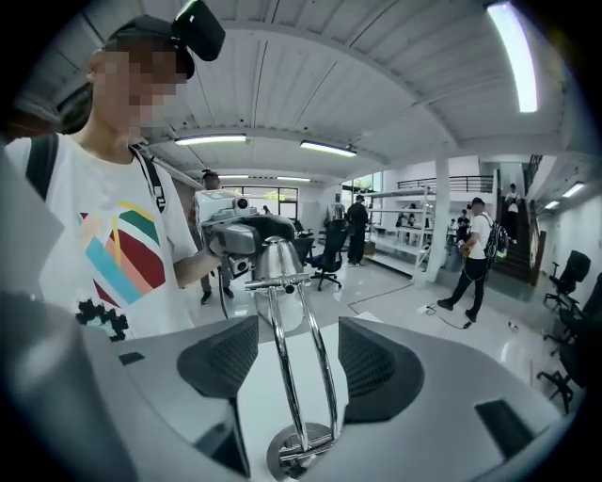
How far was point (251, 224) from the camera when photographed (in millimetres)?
220
